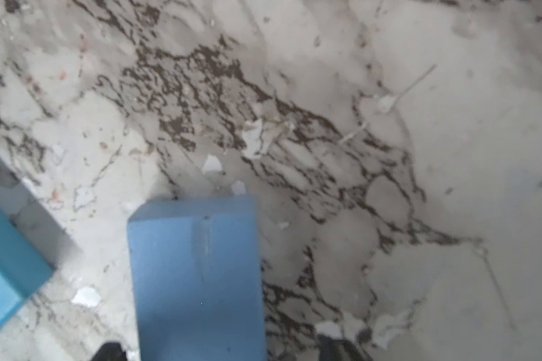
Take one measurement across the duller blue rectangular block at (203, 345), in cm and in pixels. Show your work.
True span ≈ 2.8 cm
Endpoints: (139, 351), (265, 340)
Span in pixels = √((265 - 139)² + (351 - 340)²) = 126 px
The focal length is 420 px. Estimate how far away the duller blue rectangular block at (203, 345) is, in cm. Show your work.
Distance = focal length × true span / span in pixels = 420 × 2.8 / 126 = 9.3 cm
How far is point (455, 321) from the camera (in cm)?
10.3
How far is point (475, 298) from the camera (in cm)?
10.2
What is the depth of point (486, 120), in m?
0.098
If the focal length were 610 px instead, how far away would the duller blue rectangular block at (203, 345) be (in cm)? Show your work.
Distance = focal length × true span / span in pixels = 610 × 2.8 / 126 = 13.6 cm
